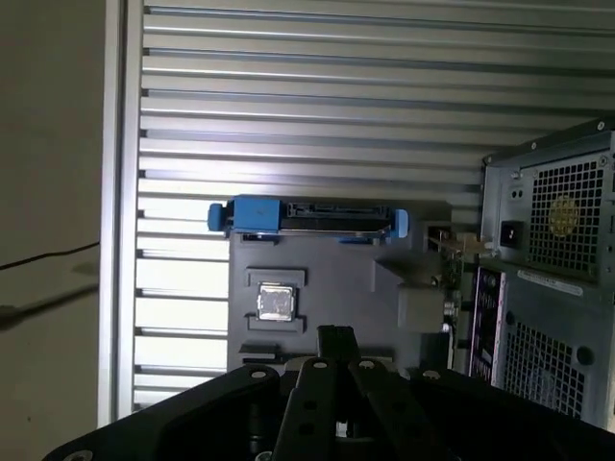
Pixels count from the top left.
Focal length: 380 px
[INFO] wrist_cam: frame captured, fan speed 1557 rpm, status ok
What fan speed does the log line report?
The log line reports a fan speed of 1557 rpm.
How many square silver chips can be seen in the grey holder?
There is one square silver chip.
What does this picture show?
A black gripper is above a dark grey parts holder with computer components in it, on a ridged metal surface beside an open metal computer case.
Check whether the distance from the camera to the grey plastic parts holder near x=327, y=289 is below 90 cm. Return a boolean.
true
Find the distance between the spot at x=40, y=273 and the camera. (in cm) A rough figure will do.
approx. 120 cm
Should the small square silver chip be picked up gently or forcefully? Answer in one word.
Gently
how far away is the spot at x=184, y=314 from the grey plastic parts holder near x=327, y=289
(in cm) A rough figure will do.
approx. 15 cm
